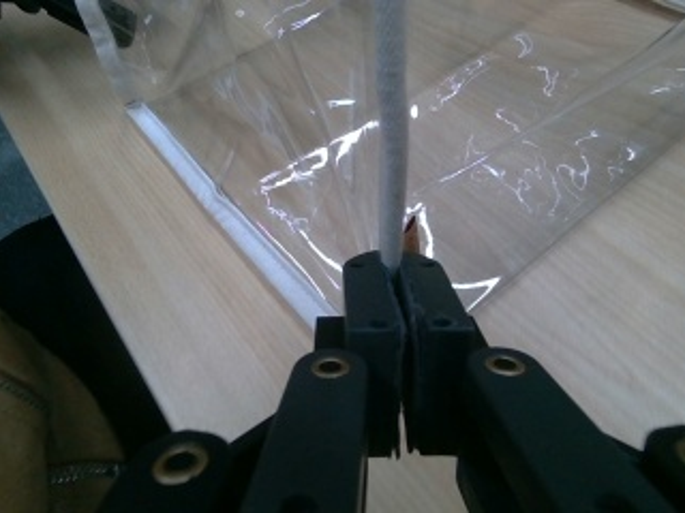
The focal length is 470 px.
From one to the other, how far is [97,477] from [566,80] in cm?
28.3

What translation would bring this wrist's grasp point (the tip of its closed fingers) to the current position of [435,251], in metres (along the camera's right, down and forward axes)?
(0.025, -0.008, 0.064)

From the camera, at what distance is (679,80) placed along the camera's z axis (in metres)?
0.21

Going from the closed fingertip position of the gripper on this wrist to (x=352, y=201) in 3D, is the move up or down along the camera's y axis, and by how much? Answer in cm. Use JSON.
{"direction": "up", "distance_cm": 2.9}

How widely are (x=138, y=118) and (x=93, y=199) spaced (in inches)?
2.16

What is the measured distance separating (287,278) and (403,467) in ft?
0.26

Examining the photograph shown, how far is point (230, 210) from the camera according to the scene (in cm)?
20.1

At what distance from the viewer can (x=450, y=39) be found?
0.804 feet

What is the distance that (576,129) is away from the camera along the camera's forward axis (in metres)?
0.20

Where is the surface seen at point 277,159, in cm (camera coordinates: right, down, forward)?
(-3.0, -4.5, 21.4)

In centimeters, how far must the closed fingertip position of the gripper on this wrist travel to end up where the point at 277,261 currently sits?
8.0

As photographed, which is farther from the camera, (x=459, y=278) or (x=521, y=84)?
(x=521, y=84)

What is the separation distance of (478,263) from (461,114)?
81 millimetres

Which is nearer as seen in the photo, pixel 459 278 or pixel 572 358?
pixel 572 358

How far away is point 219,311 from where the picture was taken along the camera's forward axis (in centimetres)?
17.5

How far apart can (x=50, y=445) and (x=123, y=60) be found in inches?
7.60

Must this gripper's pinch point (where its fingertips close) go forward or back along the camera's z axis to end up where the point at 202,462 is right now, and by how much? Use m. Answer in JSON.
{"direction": "back", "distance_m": 0.058}

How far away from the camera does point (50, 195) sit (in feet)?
0.73

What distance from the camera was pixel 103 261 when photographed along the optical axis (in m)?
0.20

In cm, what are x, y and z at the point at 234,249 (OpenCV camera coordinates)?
(-4.4, -0.3, 19.0)

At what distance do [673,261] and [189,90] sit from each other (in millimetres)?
239

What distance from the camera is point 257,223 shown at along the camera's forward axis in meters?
0.20

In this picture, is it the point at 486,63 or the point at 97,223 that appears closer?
the point at 97,223

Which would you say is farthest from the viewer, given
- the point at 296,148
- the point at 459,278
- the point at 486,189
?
the point at 296,148

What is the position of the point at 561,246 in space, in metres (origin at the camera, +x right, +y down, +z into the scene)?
(0.081, -0.004, 0.170)

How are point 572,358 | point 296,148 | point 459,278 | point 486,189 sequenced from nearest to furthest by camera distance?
point 572,358 < point 459,278 < point 486,189 < point 296,148

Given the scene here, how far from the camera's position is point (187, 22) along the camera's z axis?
28.7cm
